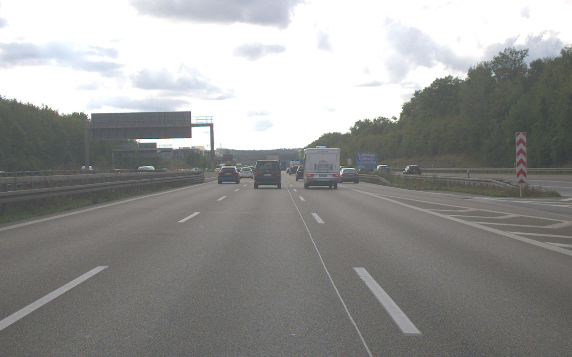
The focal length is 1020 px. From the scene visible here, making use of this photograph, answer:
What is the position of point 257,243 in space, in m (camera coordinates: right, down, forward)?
(-0.50, 1.30, 19.38)

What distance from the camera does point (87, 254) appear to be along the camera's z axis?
17.0m

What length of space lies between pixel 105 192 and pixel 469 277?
96.1ft

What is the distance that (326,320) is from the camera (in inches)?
398

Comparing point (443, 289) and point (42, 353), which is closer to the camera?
point (42, 353)

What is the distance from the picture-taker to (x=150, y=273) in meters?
14.2

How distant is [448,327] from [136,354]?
3.11 metres

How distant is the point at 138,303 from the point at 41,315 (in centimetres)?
123

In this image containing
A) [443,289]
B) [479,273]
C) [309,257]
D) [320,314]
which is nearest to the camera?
[320,314]

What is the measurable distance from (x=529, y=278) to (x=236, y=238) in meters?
7.91

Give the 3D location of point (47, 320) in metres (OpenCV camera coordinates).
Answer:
(-2.29, 1.41, 9.91)

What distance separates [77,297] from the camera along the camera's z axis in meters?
11.6

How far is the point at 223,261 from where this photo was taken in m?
15.9

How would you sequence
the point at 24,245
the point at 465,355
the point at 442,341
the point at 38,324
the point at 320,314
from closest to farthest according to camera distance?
1. the point at 465,355
2. the point at 442,341
3. the point at 38,324
4. the point at 320,314
5. the point at 24,245

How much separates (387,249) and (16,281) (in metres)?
7.24

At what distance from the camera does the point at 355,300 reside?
1142 centimetres

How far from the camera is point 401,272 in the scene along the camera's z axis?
47.2ft

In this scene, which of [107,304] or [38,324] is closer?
[38,324]

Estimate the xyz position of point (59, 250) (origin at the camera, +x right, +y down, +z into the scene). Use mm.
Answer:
(-3877, 1304, 17598)

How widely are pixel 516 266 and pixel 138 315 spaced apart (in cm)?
725

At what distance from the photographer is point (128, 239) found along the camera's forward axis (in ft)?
65.5

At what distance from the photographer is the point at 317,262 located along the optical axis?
628 inches
